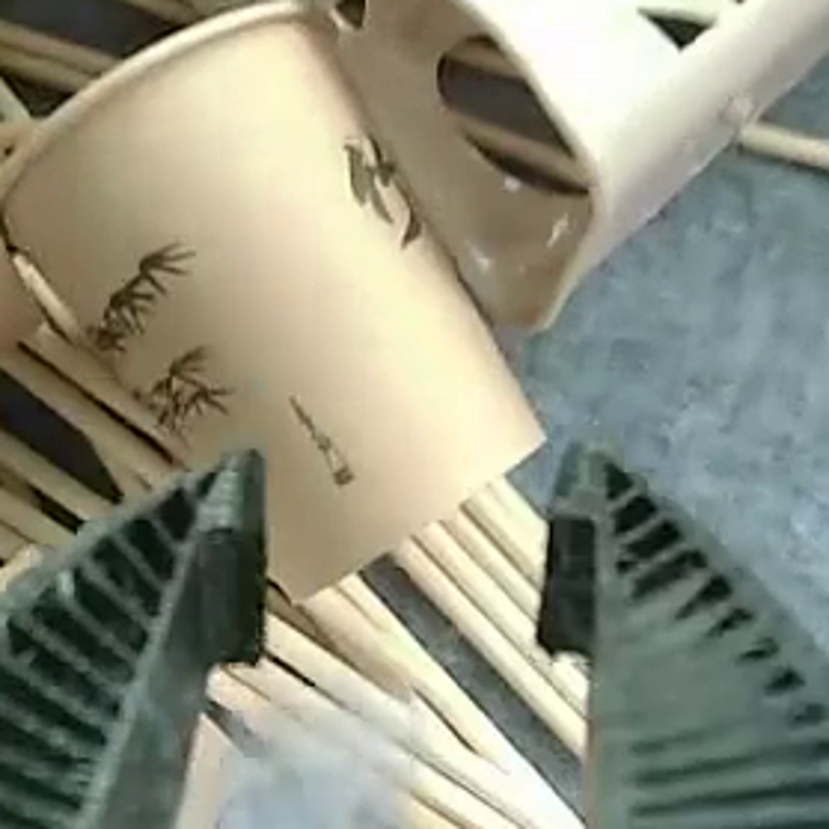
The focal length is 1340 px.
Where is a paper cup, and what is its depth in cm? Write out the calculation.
Location: (212, 218)
Edges: (126, 63), (412, 529)
Apparent size = sqrt((412 - 126)**2 + (529 - 63)**2) = 547 px
True size ~ 8.6 cm
Distance from the camera = focal length * true size / apparent size = 1340 * 8.6 / 547 = 21.1 cm
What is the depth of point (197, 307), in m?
0.213
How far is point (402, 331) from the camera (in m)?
0.214
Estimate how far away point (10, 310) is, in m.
0.236
